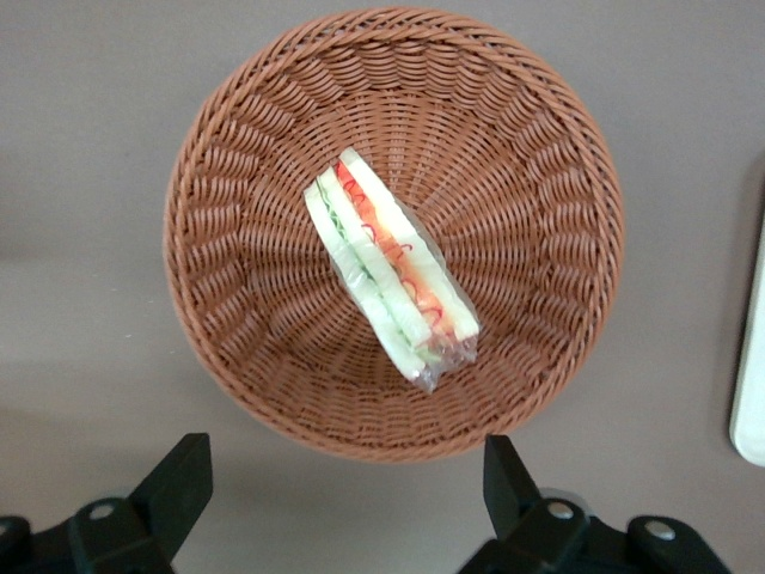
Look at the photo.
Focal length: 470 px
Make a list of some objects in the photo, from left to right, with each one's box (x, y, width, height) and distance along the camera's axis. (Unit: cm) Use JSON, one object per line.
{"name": "brown wicker basket", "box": [165, 8, 458, 454], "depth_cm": 32.1}
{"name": "wrapped sandwich", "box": [305, 148, 176, 244], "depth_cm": 25.7}

